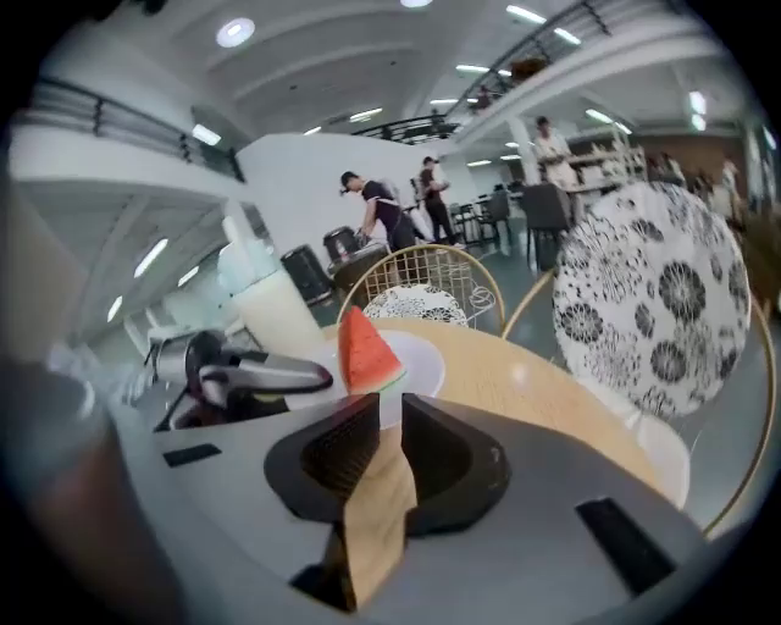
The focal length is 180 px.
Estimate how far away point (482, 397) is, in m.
0.124
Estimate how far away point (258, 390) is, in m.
0.118
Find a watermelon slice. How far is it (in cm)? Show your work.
Position in the image: (370, 365)
Edge pixels: (339, 331), (382, 388)
Span in the image = sqrt((382 - 339)^2 + (388 - 331)^2) = 71 px
True span: about 6.3 cm
Distance = focal length * true span / span in the image = 180 * 6.3 / 71 = 16.0 cm
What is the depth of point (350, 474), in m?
0.074
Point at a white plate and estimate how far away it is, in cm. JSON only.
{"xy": [421, 359], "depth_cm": 17.1}
